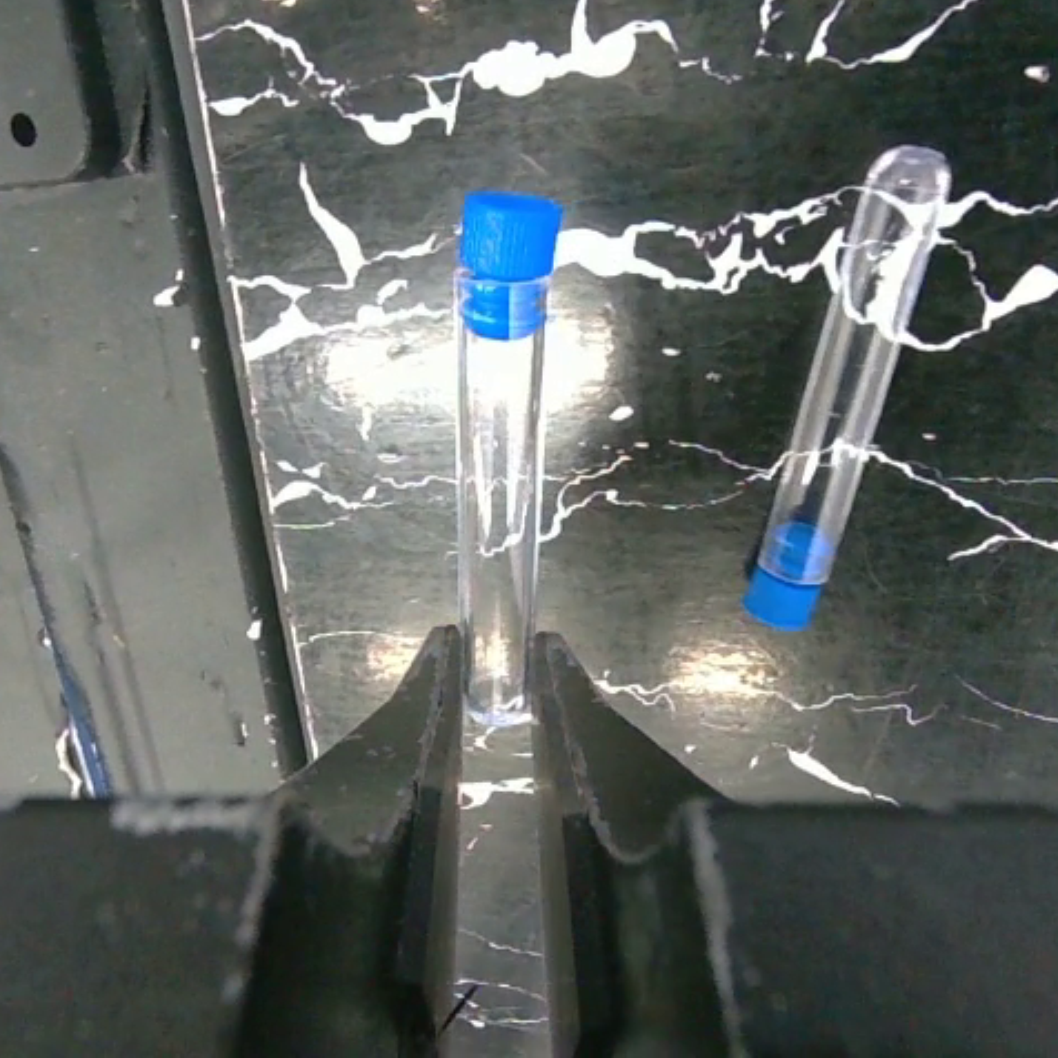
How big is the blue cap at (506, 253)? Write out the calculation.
Physical size ≈ 1.7 cm
Endpoints: (497, 336), (514, 195)
Size in pixels = √((514 - 497)² + (336 - 195)²) = 142 px
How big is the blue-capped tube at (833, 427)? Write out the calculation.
Physical size ≈ 8.7 cm
Endpoints: (774, 626), (917, 147)
Size in pixels = √((917 - 774)² + (626 - 147)²) = 500 px
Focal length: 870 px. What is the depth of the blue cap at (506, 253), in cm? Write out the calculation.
Distance from the camera = focal length · physical size / size in pixels = 870 · 1.7 / 142 = 10.4 cm
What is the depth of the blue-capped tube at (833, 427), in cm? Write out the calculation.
Distance from the camera = focal length · physical size / size in pixels = 870 · 8.7 / 500 = 15.1 cm
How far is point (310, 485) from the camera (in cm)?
19.6
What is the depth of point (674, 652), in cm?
18.9
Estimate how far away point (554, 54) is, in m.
0.151
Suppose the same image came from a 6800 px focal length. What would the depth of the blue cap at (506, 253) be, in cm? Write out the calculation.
Distance from the camera = focal length · physical size / size in pixels = 6800 · 1.7 / 142 = 81.4 cm
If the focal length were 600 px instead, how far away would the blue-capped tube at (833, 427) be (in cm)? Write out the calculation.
Distance from the camera = focal length · physical size / size in pixels = 600 · 8.7 / 500 = 10.4 cm
